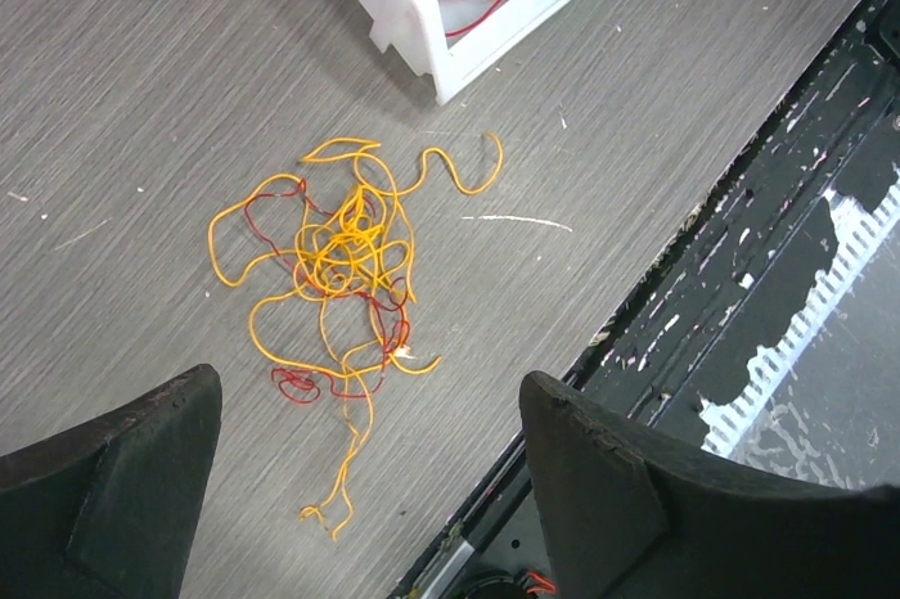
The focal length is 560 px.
gripper pushed 10 centimeters where it points... still short of the white bin at <432, 48>?
Yes.

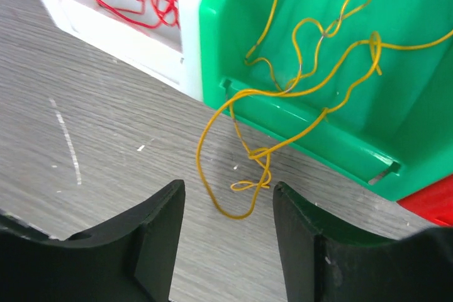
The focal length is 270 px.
gripper pushed 3.4 centimeters where it points... still short of the green plastic bin at <416, 126>?
No.

